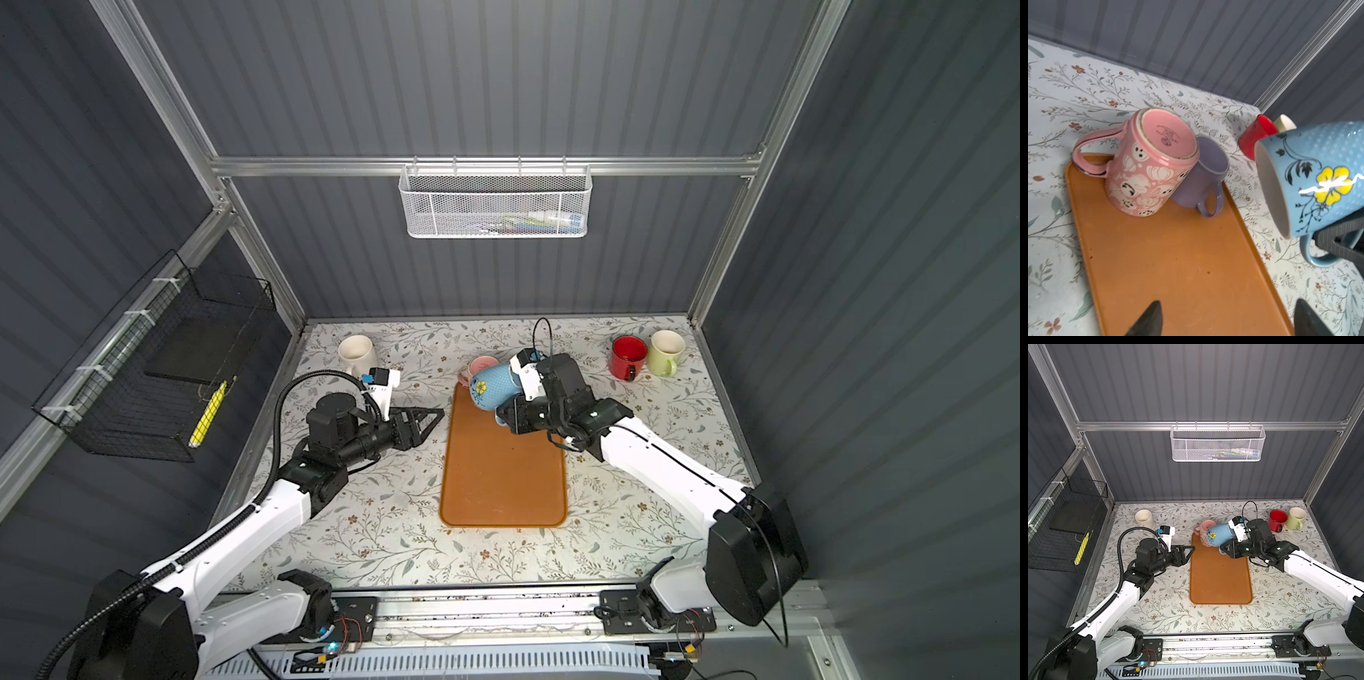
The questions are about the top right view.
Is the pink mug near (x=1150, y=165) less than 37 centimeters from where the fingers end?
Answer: yes
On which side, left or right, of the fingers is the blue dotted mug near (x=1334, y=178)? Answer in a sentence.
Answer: The lateral correction needed for the blue dotted mug near (x=1334, y=178) is to the right.
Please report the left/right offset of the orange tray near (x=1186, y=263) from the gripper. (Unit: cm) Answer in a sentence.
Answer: For the fingers to line up with the orange tray near (x=1186, y=263), the hand should shift 5.7 centimeters left.
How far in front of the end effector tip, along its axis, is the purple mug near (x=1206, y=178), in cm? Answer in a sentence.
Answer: Ignoring sideways offset, the purple mug near (x=1206, y=178) is ahead of the fingertips along the approach axis by 22.8 centimeters.
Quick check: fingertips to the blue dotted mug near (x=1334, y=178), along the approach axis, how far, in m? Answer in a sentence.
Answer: To be level with the blue dotted mug near (x=1334, y=178), the gripper must still advance 0.071 meters.
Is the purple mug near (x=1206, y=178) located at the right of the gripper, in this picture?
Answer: no
